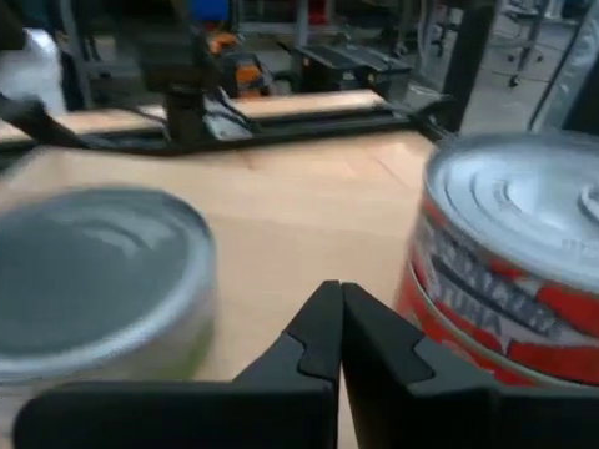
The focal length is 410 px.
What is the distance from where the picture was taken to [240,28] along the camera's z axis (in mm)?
3496

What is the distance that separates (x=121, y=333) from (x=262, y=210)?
0.347 m

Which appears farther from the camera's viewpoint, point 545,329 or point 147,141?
point 147,141

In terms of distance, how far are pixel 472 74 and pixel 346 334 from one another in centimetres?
199.9

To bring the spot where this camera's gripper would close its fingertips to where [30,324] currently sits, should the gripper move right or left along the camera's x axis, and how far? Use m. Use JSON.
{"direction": "left", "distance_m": 0.087}

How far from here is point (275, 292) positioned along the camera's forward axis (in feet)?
1.172

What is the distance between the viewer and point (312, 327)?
75 mm

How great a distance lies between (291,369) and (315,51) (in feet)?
7.949

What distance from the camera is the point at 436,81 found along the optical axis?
3336 mm

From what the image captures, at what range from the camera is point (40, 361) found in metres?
0.104

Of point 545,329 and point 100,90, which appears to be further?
point 100,90

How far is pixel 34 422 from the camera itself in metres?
0.035

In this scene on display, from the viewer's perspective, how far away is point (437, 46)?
3537mm

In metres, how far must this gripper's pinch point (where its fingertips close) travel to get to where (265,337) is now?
0.223

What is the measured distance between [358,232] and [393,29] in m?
3.492

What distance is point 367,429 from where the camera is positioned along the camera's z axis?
2.97 inches

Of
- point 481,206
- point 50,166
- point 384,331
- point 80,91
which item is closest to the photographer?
point 384,331

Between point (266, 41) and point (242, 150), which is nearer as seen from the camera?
point (242, 150)

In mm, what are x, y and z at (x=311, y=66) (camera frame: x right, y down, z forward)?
(65, -859, 2199)

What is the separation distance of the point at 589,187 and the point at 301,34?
10.993 feet

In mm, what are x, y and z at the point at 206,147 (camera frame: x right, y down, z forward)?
(-126, -104, 551)

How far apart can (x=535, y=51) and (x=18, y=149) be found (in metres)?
4.171

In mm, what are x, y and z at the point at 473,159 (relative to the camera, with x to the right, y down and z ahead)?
(54, -20, 125)

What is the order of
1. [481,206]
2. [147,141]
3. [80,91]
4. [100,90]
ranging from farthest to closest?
1. [100,90]
2. [80,91]
3. [147,141]
4. [481,206]

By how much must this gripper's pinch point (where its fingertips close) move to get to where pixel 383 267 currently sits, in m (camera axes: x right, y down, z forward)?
(0.071, 0.023, 0.285)

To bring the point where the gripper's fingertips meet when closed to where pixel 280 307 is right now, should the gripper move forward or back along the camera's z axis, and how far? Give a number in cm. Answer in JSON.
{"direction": "forward", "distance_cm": 23.5}

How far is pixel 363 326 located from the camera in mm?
78
